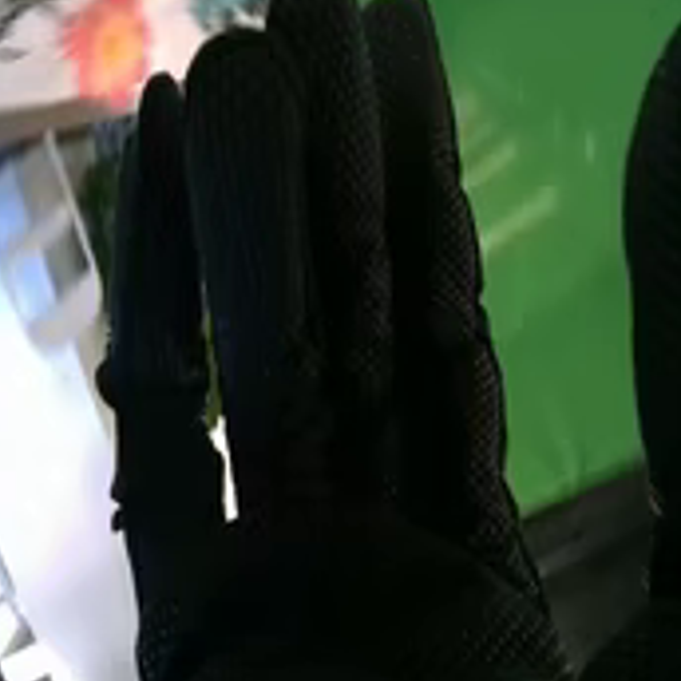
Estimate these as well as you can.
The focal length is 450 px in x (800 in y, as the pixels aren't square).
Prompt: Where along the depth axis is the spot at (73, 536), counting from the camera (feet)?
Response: 9.3 ft

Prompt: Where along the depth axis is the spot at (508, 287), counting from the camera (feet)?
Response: 4.5 ft

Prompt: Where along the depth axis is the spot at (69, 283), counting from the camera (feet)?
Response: 8.3 ft

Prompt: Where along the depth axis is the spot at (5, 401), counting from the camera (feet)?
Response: 8.8 ft

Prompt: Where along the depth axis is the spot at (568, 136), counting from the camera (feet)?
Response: 4.1 ft

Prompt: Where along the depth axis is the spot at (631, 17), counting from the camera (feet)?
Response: 3.8 ft

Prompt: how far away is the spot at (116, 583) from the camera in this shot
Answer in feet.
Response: 9.4 ft

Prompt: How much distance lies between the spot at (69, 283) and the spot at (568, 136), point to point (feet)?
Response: 8.3 ft

